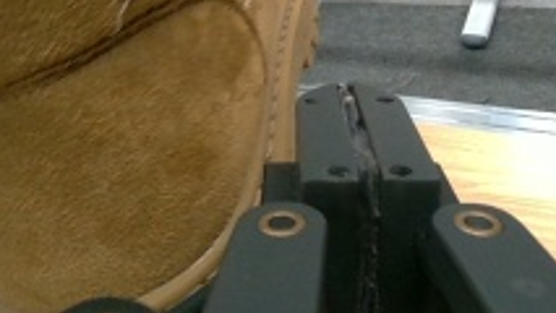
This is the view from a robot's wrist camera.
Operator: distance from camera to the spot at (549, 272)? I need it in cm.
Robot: ~6 centimeters.
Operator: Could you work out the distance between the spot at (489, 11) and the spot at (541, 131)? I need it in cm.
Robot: ~42 centimeters.
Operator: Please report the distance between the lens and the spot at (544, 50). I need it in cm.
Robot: ~136 centimeters.
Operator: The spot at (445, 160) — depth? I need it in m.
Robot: ~0.42 meters.
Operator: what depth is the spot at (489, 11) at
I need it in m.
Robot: ~1.45 meters.
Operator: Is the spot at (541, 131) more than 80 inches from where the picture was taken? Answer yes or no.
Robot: No.
